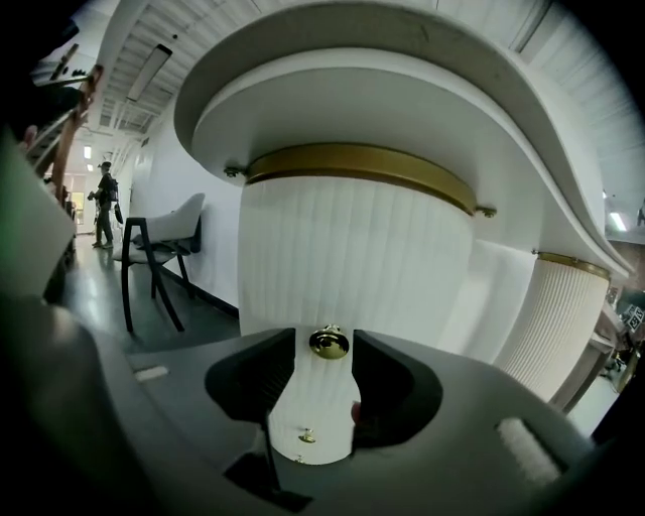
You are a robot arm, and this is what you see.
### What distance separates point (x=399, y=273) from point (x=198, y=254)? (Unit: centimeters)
Around 124.3 cm.

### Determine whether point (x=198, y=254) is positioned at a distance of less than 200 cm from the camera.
Yes

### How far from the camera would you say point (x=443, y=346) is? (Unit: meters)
0.103 m.

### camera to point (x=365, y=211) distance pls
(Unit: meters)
The camera is 0.088 m from point (x=365, y=211).

